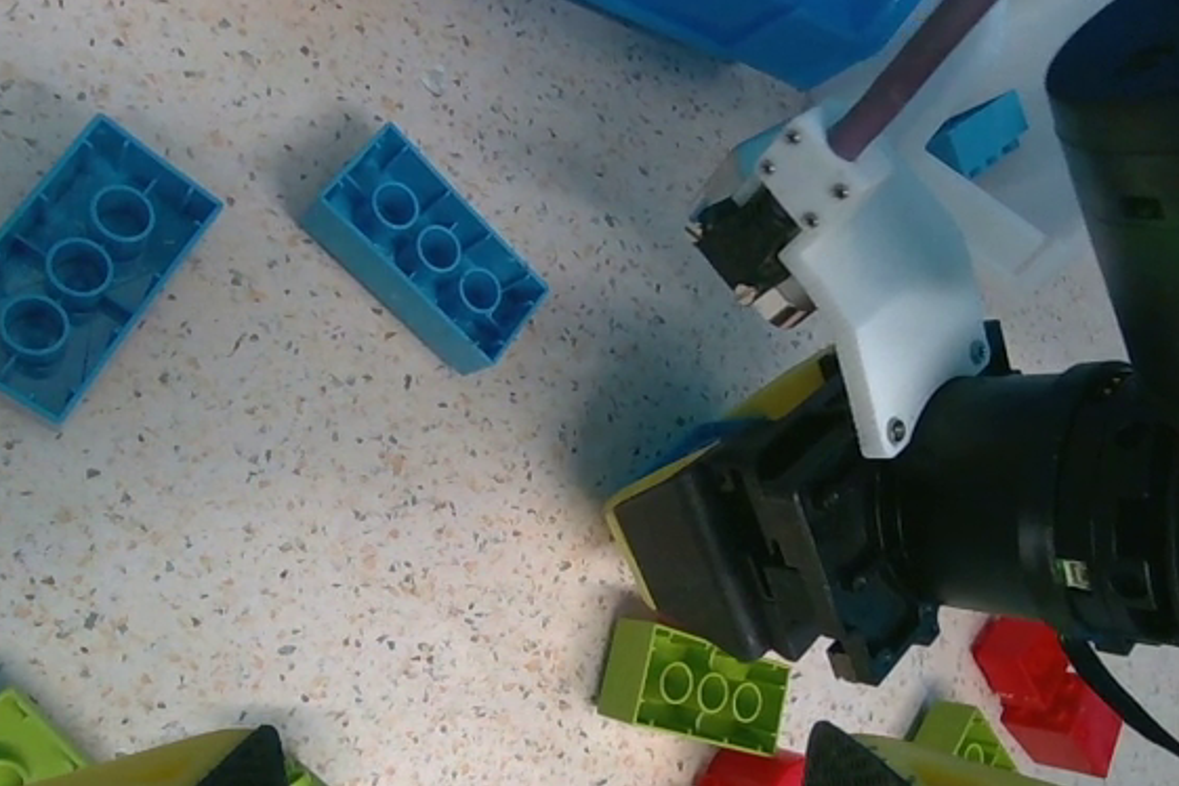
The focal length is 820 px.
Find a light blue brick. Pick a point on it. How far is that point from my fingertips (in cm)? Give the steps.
Where the fingertips would meet: pixel (546, 774), depth ~ 9.3 cm
Light blue brick: pixel (389, 217), depth ~ 22.4 cm
Forward = object depth - fingertip depth = 22.4 - 9.3 = 13.1 cm
Right of the fingertips ~ -4.1 cm
Down from the fingertips ~ -10.5 cm
Total distance = sqrt(forward**2 + right**2 + down**2) = sqrt(13.1**2 + (-4.1)**2 + (-10.5)**2) = 17.3 cm
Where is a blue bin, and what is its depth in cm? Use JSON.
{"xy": [799, 24], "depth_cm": 26.4}
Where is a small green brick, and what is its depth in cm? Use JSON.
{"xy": [669, 679], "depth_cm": 26.4}
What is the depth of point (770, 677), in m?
0.281
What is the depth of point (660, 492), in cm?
21.7
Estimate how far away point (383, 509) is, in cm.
23.3
